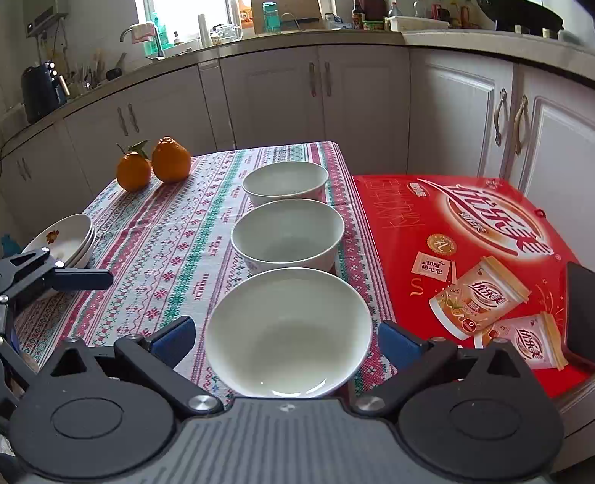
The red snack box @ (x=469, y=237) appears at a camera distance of 331 mm.
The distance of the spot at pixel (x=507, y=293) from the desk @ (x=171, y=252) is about 416 mm.
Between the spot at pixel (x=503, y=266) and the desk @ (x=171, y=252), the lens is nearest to the spot at pixel (x=503, y=266).
